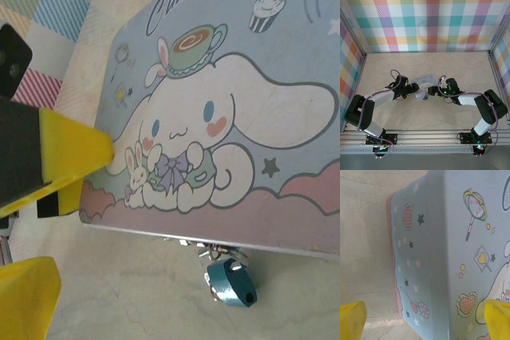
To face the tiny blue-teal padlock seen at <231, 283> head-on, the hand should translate 12 millimeters to the right and 52 millimeters down.
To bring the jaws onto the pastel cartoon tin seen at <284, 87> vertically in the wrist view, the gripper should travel 52 millimeters up.
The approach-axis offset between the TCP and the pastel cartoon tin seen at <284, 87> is 19 millimeters.
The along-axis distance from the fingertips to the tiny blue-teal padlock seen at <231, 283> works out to 40 millimeters.
